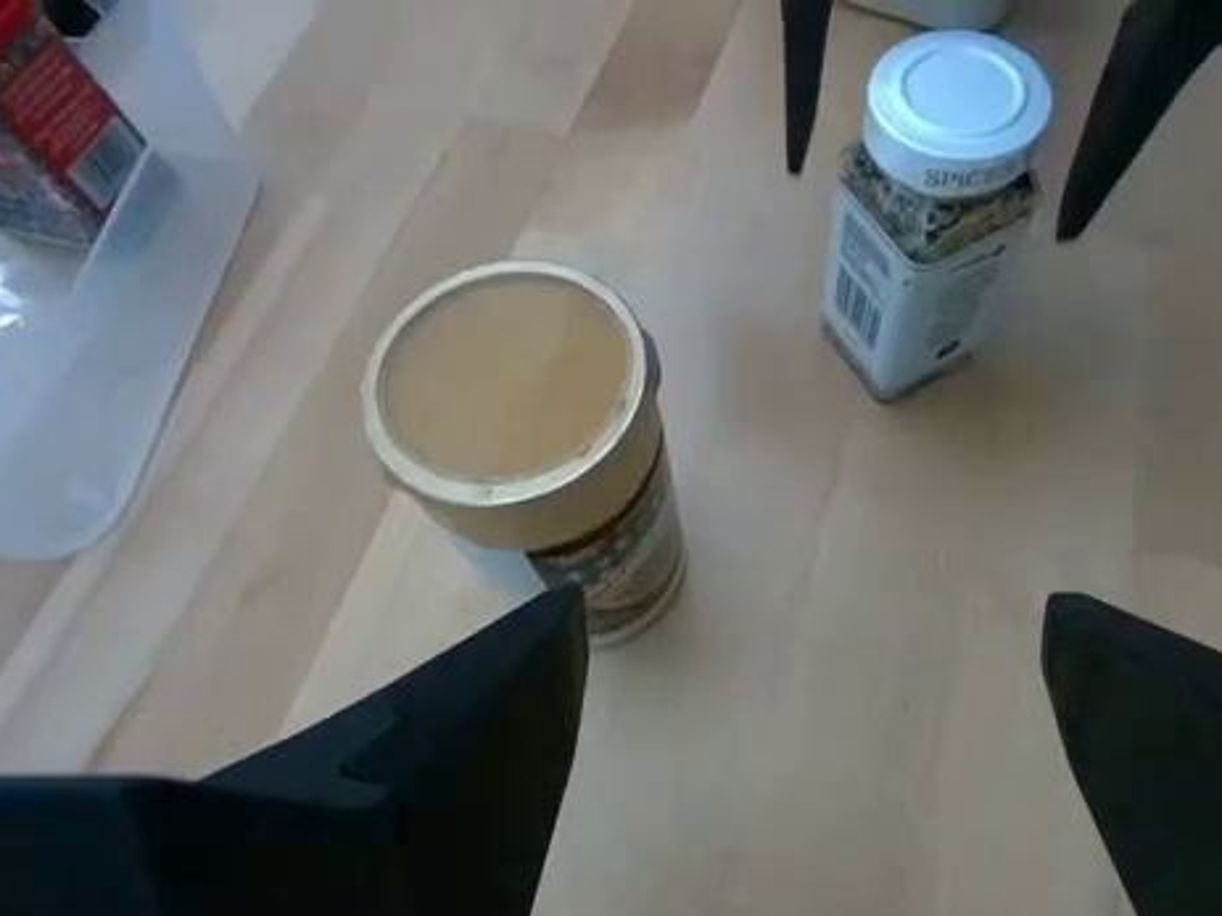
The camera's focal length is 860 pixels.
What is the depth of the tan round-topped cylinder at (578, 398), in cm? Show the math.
True size ≈ 5.6 cm
Opposite edges: (472, 540), (637, 320)
Apparent size = sqrt((637 - 472)^2 + (540 - 320)^2) = 275 px
Depth = focal length * true size / apparent size = 860 * 5.6 / 275 = 17.5 cm
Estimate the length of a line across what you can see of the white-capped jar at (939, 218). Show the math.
True size ≈ 5.0 cm
Opposite edges: (841, 183), (1015, 245)
Apparent size = sqrt((1015 - 841)^2 + (245 - 183)^2) = 185 px
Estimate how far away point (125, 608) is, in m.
0.270
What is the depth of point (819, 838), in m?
0.235
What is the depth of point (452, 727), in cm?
6.9
